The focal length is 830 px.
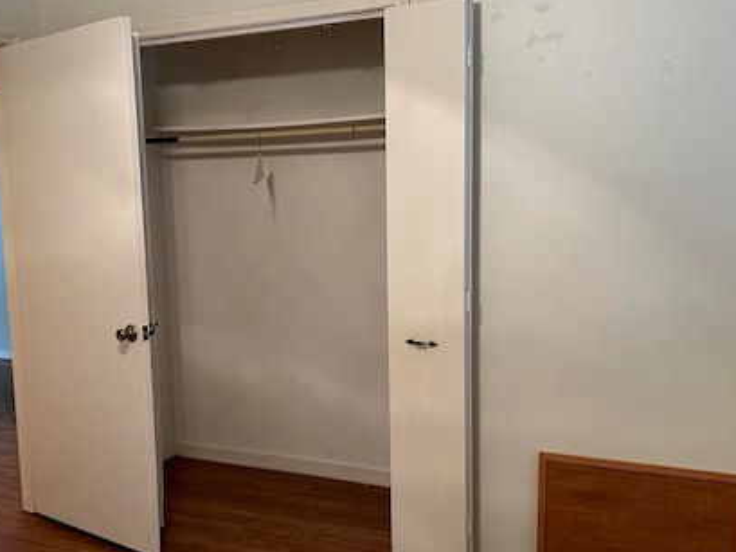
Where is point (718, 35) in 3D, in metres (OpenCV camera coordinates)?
(1.06, -0.73, 2.62)

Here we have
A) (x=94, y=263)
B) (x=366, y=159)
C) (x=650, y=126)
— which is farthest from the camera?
(x=366, y=159)

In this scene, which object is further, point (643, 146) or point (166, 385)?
point (166, 385)

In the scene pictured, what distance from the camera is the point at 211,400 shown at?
4436 millimetres

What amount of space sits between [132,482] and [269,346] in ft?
4.00

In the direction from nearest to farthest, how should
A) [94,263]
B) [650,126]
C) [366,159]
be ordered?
[650,126], [94,263], [366,159]

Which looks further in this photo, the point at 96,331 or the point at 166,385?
the point at 166,385

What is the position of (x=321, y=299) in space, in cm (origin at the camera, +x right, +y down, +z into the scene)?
(-24, 12, 413)

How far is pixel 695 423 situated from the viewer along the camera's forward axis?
8.99ft

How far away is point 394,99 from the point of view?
2930 millimetres

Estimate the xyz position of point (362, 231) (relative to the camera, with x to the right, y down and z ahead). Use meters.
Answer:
(-0.03, -0.21, 4.00)

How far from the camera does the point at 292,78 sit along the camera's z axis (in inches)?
161

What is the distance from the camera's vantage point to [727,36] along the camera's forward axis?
2.61m

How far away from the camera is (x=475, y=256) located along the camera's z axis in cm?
298

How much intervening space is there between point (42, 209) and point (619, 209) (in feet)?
7.41

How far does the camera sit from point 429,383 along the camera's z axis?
118 inches

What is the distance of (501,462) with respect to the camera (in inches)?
119

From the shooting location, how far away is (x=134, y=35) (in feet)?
10.8

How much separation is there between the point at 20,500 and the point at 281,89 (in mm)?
2355

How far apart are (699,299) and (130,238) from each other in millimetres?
2007

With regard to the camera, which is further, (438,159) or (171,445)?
(171,445)

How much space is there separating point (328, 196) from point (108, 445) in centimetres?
157

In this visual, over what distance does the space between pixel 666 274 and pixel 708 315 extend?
18 centimetres
